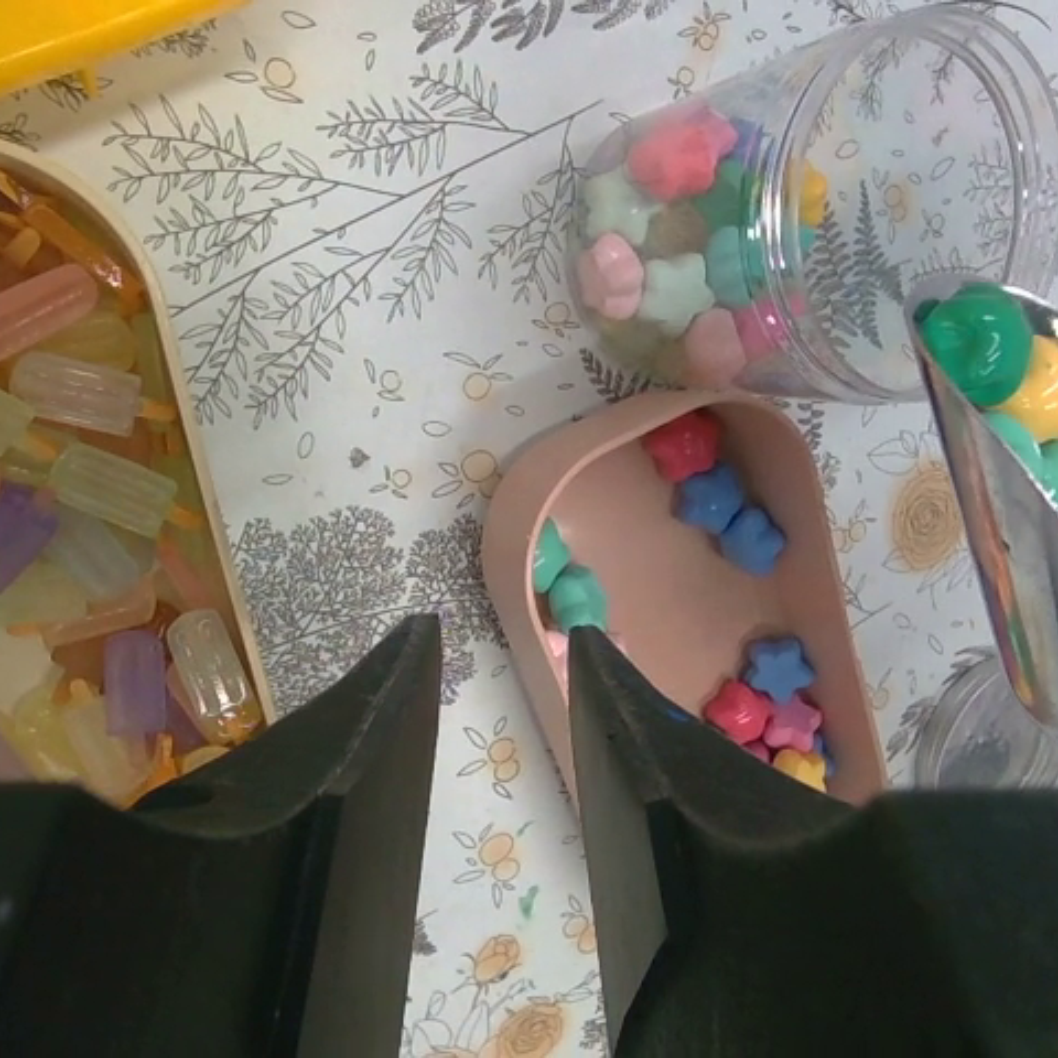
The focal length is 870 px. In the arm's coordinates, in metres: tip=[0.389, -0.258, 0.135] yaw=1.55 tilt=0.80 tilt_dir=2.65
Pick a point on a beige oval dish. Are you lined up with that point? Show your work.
Beige oval dish: at (686, 611)
Spot straight below the gripper: (339, 534)
Error right in the picture ≈ 0.119 m
Error up in the picture ≈ -0.035 m
Picture right, in the arm's axes = (cos(yaw), sin(yaw)) = (cos(1.55), sin(1.55)) = (0.021, 1.000)
Picture up, in the arm's axes = (-sin(yaw), cos(yaw)) = (-1.000, 0.021)
Move = error right × picture right + error up × picture up = 0.119 × (0.021, 1.000) + (-0.035) × (-1.000, 0.021) = (0.037, 0.118) m
Target = tip + move = (0.389, -0.258) + (0.037, 0.118) = (0.426, -0.140) m
Distance to move = √(0.037² + 0.118²) = 0.124 m
Lined up (within 0.02 m)? 0.124 ≥ 0.02, so no
